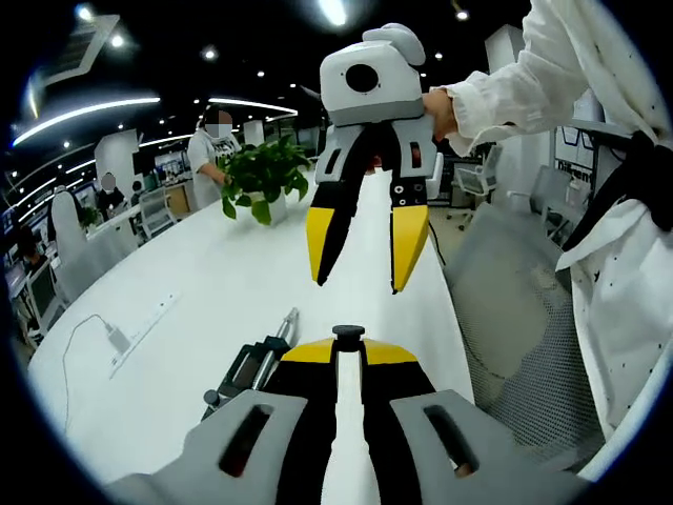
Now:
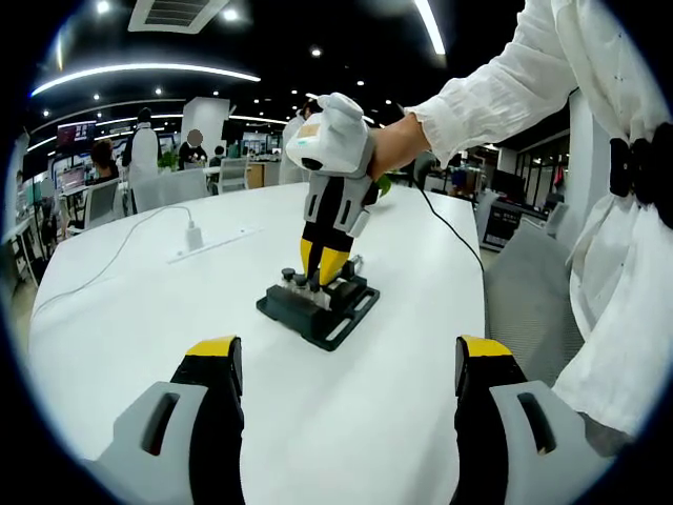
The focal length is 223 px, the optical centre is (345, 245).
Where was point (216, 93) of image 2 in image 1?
[120, 126]
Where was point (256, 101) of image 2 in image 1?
[161, 122]
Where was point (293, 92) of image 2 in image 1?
[196, 101]
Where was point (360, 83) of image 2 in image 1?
[260, 74]
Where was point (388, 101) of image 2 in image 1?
[292, 84]
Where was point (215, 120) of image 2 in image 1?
[125, 155]
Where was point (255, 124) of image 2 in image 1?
[166, 145]
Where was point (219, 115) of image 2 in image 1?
[128, 148]
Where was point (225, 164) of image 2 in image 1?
[145, 200]
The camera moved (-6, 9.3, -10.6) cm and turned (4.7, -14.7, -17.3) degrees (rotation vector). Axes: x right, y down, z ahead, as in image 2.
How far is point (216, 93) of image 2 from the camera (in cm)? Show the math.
In image 1: (120, 126)
Lens distortion: too large to triangulate
Estimated depth ≈ 400.6 cm
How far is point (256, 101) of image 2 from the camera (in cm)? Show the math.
In image 1: (161, 122)
Lens distortion: too large to triangulate
Estimated depth ≈ 496.0 cm
